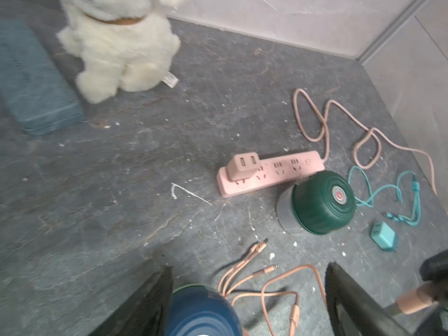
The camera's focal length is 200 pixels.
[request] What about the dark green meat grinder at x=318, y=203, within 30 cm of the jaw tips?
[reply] Yes.
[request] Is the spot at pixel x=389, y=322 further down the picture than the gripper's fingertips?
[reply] Yes.
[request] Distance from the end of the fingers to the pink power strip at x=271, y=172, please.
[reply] 26.6 cm.
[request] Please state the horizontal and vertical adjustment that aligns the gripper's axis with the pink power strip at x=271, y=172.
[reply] 4.2 cm right; 8.0 cm down.
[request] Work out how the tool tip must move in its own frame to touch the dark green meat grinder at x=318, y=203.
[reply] 9.6 cm right; 7.4 cm down; 15.6 cm forward.
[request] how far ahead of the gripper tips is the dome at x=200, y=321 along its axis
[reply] 2.8 cm.
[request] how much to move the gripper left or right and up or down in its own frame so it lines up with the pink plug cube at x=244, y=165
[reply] 0.6 cm left; 3.8 cm down.
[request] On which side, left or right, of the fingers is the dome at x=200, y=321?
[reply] Left.
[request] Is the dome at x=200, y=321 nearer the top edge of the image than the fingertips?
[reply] No.
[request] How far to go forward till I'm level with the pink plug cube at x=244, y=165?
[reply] 19.3 cm.
